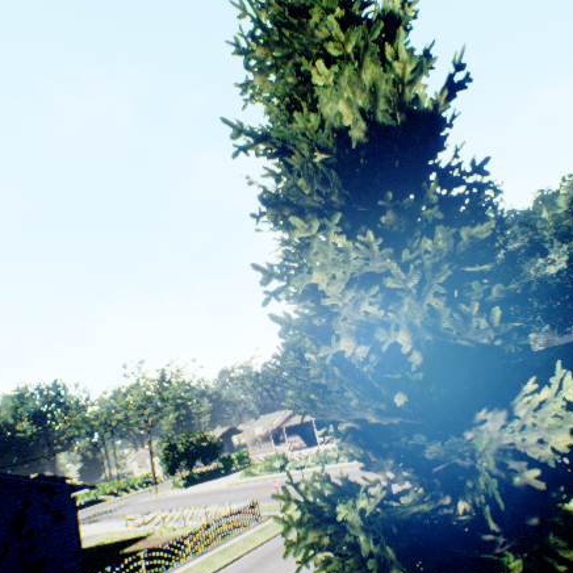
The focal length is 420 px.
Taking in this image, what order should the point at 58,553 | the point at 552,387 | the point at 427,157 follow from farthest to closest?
1. the point at 58,553
2. the point at 427,157
3. the point at 552,387

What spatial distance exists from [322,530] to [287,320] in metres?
3.64

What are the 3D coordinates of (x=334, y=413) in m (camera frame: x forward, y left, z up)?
(7.58, -0.92, -2.37)

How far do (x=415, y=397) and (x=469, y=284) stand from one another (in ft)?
7.37

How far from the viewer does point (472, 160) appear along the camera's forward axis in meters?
9.03

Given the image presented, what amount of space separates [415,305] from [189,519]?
28.5m

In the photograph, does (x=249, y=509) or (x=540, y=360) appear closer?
(x=540, y=360)

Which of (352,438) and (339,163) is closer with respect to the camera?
(352,438)

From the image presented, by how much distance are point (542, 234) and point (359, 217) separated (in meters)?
55.0

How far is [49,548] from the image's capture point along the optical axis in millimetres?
21416

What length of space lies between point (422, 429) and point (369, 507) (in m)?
2.03

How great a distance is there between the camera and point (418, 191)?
8.64 metres

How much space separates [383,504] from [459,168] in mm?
6802

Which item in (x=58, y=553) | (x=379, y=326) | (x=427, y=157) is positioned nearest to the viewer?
(x=379, y=326)

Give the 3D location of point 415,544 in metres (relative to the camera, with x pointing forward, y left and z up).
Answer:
(6.73, -2.25, -4.47)

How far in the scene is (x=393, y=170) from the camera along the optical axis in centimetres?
889

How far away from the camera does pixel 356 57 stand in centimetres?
861

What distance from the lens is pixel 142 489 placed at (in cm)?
6763

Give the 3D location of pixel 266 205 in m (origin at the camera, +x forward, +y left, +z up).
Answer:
(8.76, 0.36, 1.60)

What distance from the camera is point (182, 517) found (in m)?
28.7

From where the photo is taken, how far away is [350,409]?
7352 millimetres

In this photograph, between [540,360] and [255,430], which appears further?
[255,430]

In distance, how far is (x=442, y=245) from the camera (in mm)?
7119
